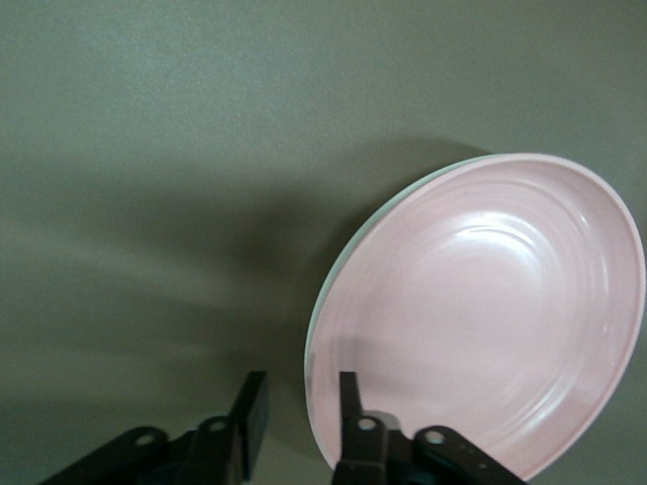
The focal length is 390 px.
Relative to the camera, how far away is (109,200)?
0.540ft

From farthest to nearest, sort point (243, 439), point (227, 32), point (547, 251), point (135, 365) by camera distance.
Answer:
point (547, 251)
point (135, 365)
point (227, 32)
point (243, 439)

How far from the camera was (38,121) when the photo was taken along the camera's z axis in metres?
0.151

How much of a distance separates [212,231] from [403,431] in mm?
150

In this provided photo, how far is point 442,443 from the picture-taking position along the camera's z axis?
10.5 centimetres

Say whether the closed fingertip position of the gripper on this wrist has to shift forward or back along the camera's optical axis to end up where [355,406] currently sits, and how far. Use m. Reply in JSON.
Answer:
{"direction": "back", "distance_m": 0.033}

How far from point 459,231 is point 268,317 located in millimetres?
104

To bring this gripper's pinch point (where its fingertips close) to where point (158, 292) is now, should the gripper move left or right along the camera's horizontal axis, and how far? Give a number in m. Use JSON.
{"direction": "left", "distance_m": 0.067}

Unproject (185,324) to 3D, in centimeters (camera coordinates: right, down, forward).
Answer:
(-6.7, 3.7, 18.6)

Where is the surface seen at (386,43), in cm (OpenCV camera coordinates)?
(2.7, -9.1, 17.4)

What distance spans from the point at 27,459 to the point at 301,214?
0.573 feet

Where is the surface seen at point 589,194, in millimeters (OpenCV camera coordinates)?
(131, -26, 193)

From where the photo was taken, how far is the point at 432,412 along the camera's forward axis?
0.718ft

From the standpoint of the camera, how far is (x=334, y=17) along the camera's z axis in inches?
6.53

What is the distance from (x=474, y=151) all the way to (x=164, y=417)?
0.206 metres

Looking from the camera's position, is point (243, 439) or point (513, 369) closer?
point (243, 439)

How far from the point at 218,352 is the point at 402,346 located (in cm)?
9.4

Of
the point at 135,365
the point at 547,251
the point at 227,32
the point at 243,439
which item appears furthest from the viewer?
the point at 547,251

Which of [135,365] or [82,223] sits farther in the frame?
[135,365]

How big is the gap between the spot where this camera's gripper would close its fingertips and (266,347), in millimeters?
42

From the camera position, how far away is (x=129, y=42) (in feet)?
0.497

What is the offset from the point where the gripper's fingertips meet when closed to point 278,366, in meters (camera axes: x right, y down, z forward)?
(-0.015, 0.000, 0.039)

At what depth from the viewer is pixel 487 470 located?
0.095 m

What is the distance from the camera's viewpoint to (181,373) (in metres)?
0.192

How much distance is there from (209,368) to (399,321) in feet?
0.323

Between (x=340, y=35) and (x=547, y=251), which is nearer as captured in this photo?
(x=340, y=35)

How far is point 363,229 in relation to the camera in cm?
17.5
